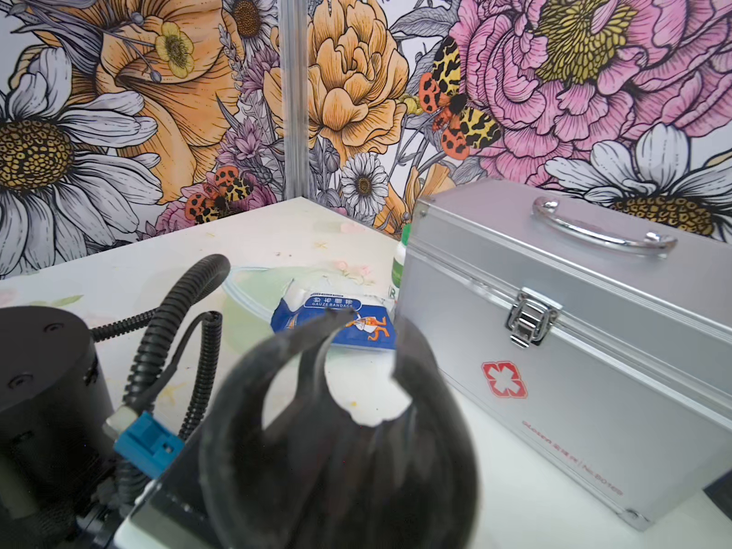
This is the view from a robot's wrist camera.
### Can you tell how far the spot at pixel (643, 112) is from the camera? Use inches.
Its depth is about 14.1 inches.

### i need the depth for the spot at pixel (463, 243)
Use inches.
About 10.3 inches.

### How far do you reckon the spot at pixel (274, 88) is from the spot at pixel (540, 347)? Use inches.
Approximately 25.4 inches.

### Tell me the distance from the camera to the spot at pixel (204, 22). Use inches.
19.5 inches.

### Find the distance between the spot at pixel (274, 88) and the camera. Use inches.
24.8 inches or so.

